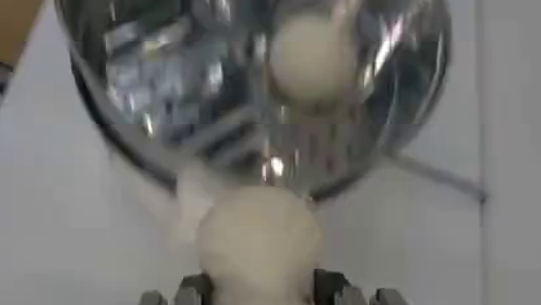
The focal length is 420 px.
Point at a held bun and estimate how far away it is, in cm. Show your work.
Location: (257, 242)
Endpoints: (199, 253), (318, 253)
Apparent size = 318 − 199 = 119 px
Physical size ≈ 5.4 cm
Depth = focal length × physical size ÷ apparent size = 420 × 5.4 ÷ 119 = 19.1 cm
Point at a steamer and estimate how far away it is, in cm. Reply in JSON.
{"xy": [150, 93], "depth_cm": 33.5}
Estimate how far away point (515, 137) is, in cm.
57.1
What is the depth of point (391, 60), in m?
0.324
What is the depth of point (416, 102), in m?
0.290
